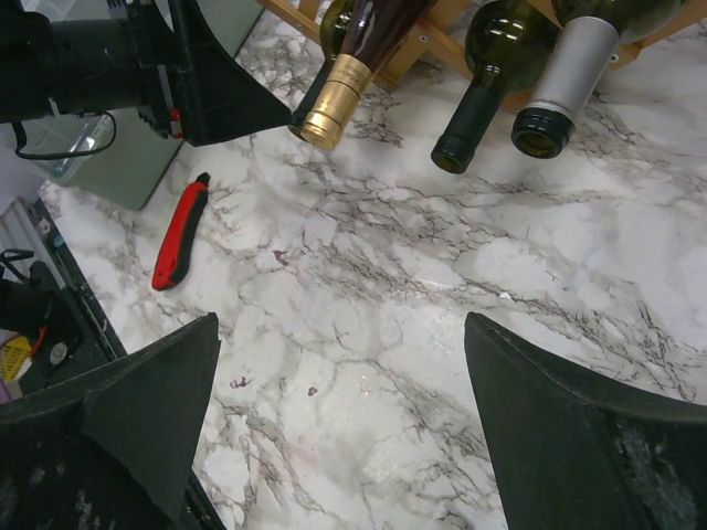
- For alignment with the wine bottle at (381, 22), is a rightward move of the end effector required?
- Yes
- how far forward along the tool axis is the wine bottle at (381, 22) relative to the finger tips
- 24.9 centimeters
